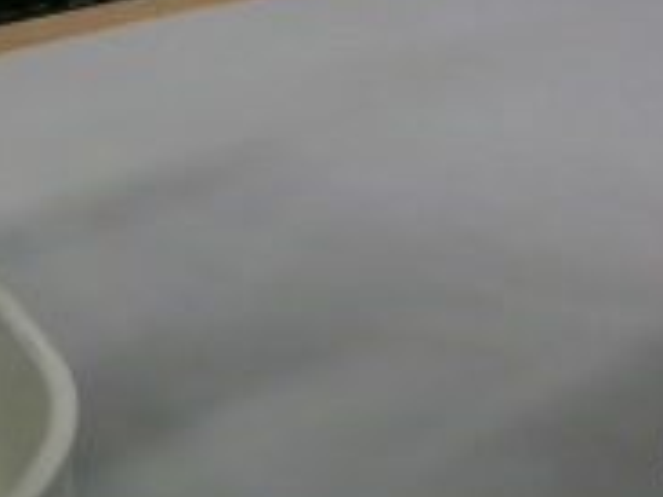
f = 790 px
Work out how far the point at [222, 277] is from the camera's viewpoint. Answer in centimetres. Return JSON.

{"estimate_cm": 27.4}

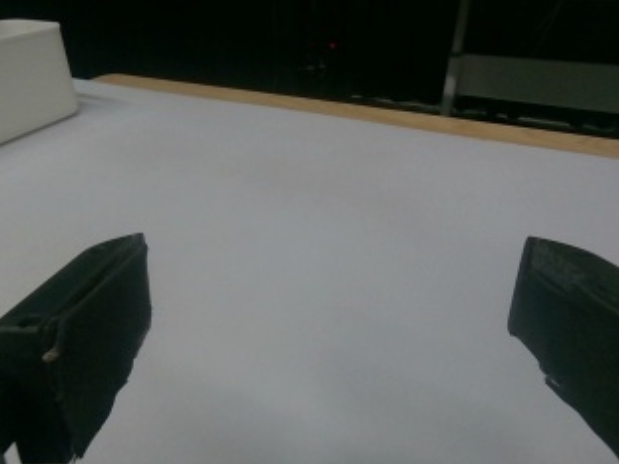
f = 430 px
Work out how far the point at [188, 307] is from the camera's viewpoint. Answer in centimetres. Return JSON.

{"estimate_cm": 23.3}

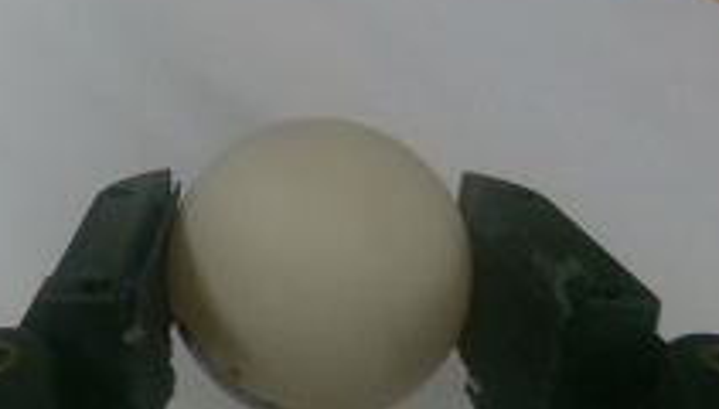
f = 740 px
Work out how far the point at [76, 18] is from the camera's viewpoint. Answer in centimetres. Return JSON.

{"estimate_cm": 25.4}

